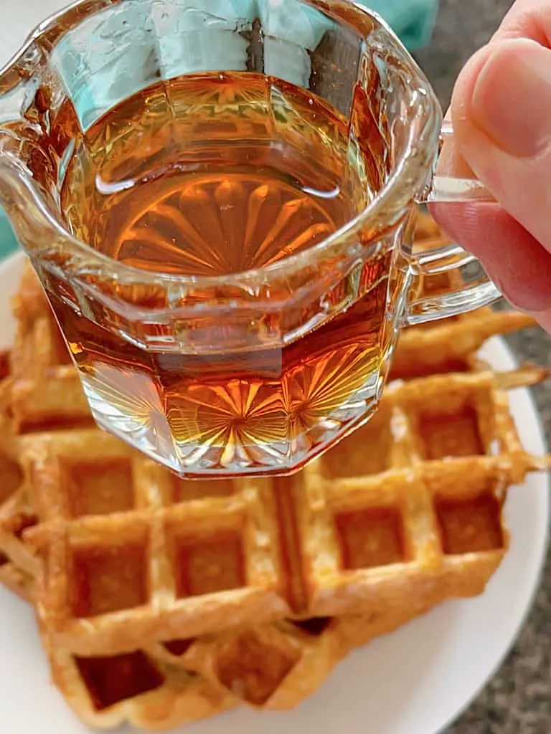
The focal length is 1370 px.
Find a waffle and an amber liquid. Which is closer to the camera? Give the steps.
Waffle: pixel (272, 525), depth ≈ 31.4 cm
Amber liquid: pixel (227, 223), depth ≈ 24.8 cm
Depths: 24.8 < 31.4
Answer: amber liquid
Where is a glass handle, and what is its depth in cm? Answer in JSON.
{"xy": [448, 261], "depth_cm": 25.0}
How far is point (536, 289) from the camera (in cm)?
24.7
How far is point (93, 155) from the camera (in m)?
0.254
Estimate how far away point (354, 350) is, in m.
0.239
